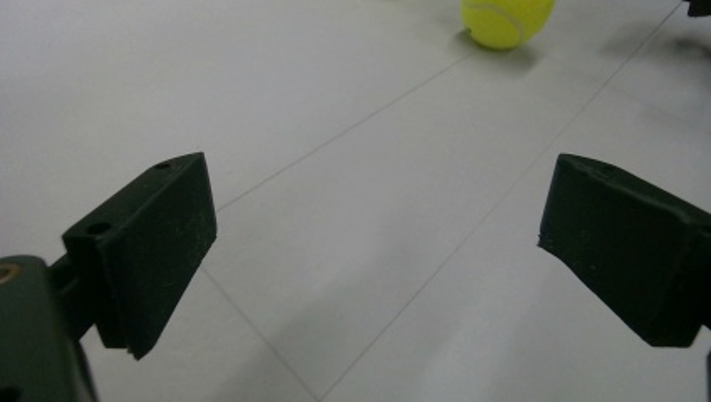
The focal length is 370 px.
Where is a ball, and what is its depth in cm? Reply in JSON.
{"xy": [507, 19], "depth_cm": 25.8}
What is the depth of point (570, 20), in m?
0.353
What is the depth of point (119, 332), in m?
0.064
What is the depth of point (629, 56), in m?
0.319
